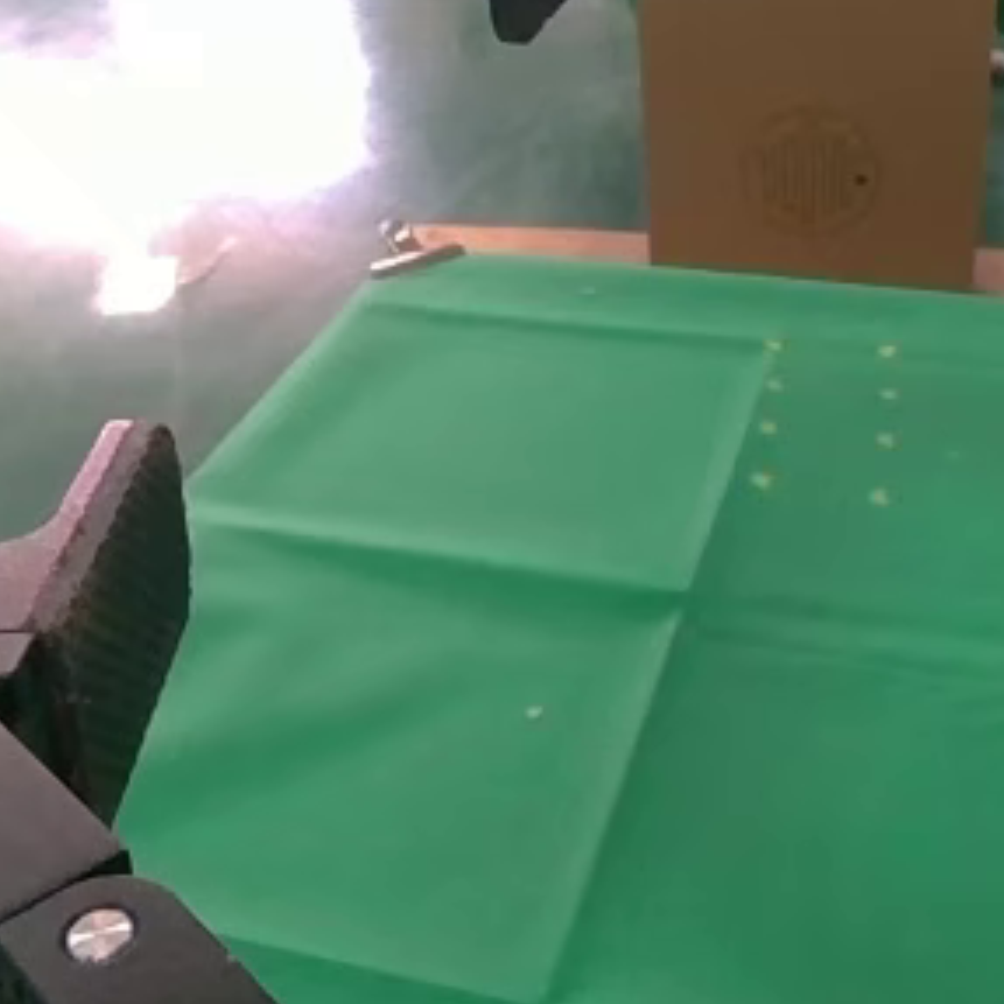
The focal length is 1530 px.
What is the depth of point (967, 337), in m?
1.065
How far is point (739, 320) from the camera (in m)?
1.081
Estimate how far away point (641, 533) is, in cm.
88.3
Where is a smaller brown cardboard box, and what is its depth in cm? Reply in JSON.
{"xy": [820, 19], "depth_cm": 168.4}
